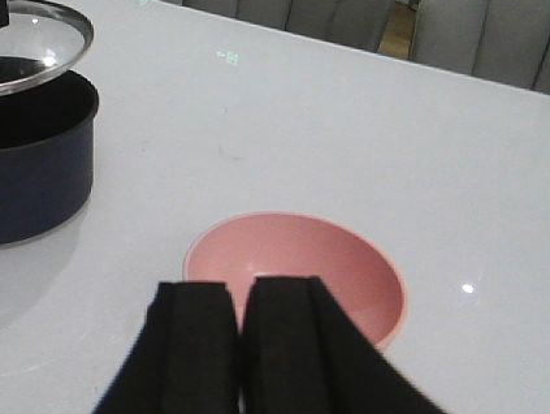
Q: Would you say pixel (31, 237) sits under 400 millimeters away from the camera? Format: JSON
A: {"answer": false}
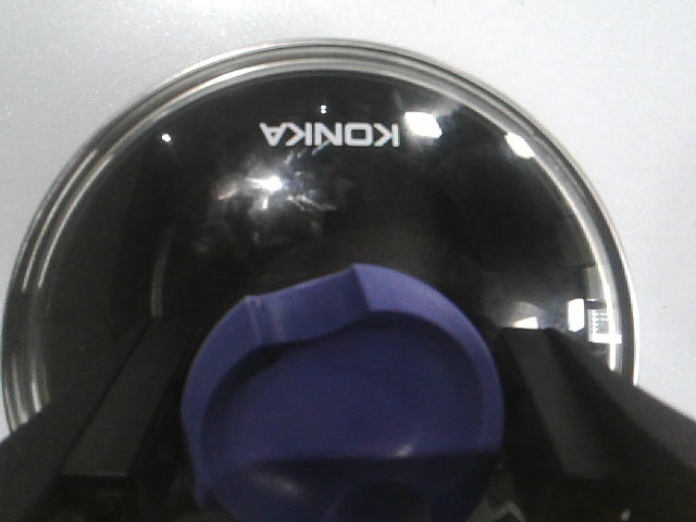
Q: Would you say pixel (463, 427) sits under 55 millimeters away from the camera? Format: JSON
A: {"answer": false}
